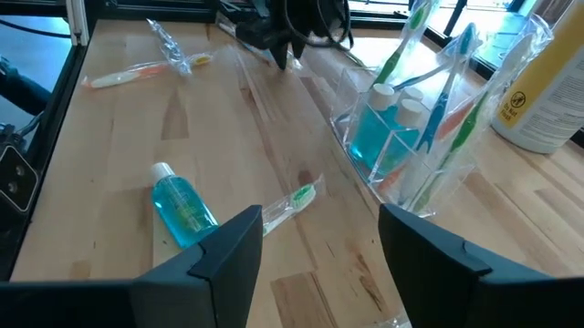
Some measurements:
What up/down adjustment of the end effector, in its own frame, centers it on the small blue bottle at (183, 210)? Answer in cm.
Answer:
Down by 6.9 cm
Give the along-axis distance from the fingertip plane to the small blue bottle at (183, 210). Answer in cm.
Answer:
12.0 cm
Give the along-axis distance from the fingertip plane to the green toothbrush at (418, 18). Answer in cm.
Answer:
23.2 cm
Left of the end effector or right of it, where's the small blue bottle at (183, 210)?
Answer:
Left
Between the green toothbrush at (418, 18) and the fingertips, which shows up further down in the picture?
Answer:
The fingertips
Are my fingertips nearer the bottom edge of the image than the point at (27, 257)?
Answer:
No
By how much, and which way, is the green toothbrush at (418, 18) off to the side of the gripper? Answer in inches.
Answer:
Right by 4.4 in
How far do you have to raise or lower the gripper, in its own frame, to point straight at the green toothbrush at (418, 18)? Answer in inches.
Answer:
Up by 3.4 in
